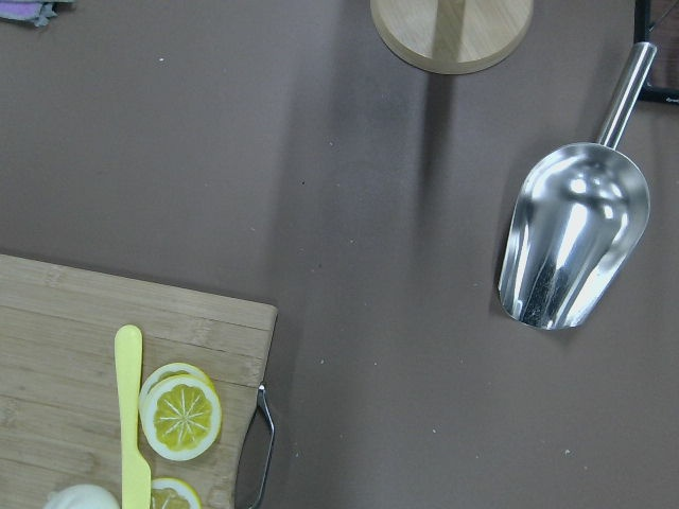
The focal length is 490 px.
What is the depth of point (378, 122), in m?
0.442
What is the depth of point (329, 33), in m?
0.463
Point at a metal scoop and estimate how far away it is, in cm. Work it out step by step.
Position in the image: (580, 211)
Edges: (545, 158), (646, 220)
Apparent span = √((646 − 545)² + (220 − 158)²) = 119 px
Physical span ≈ 8.9 cm
Depth = focal length × physical span ÷ apparent span = 490 × 8.9 ÷ 119 = 36.6 cm
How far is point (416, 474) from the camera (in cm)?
37.9
